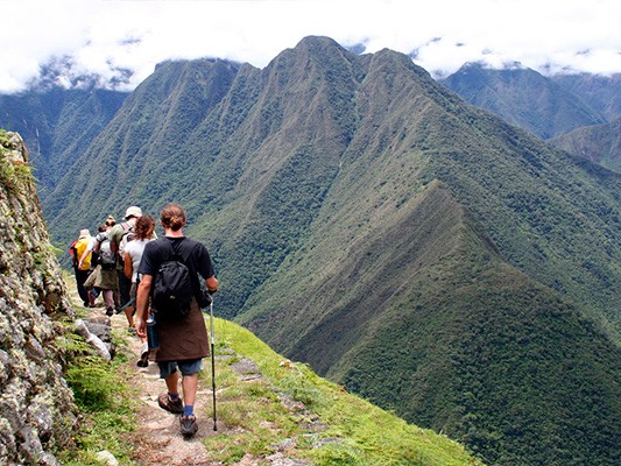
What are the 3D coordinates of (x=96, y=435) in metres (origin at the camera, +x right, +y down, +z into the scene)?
(-3.07, 2.89, 8.12)

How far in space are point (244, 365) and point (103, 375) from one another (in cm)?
465

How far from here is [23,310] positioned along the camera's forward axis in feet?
25.0

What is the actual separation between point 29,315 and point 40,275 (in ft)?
5.55

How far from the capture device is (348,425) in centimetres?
1013

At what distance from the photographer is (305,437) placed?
923 cm

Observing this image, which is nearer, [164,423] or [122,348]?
[164,423]

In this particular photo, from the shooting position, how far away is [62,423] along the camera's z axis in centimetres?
745

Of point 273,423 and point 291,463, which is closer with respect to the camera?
point 291,463

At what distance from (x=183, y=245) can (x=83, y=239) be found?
31.6 feet

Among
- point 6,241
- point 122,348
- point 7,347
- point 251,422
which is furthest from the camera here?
point 122,348

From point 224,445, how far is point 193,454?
1.60 ft

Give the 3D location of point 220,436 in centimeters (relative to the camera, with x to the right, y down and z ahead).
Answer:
(-137, 309, 875)

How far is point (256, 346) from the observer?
17803 millimetres

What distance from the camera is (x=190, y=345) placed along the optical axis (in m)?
8.45

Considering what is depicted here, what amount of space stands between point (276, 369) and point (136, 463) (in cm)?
566

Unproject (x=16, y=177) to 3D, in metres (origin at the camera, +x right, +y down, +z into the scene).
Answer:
(-4.95, -0.93, 9.47)

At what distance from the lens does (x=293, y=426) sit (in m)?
9.66

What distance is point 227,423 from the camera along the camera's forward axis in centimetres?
931

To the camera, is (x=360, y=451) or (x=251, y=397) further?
(x=251, y=397)

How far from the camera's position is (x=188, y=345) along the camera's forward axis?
8.44m

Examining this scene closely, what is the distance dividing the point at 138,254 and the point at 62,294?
1554 millimetres

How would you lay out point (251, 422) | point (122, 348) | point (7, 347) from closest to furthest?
1. point (7, 347)
2. point (251, 422)
3. point (122, 348)
